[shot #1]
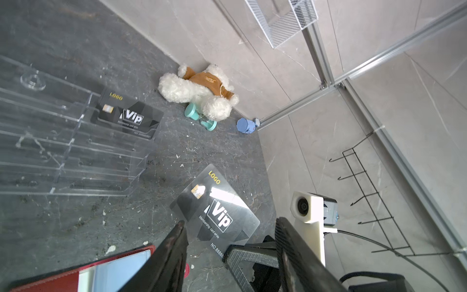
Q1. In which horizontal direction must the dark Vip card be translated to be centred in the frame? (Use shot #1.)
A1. right

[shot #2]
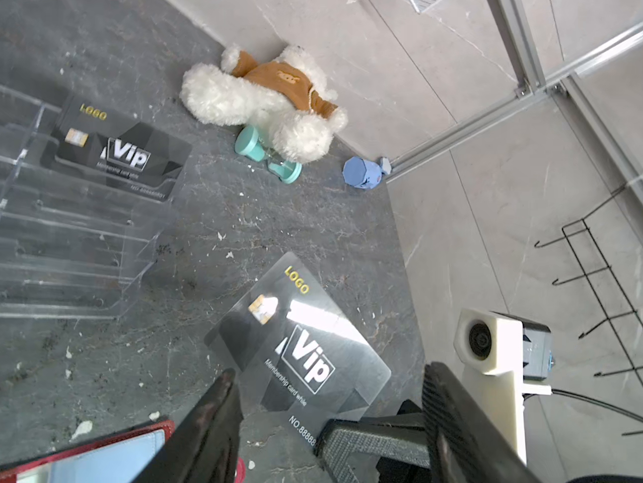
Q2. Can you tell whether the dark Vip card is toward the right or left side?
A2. left

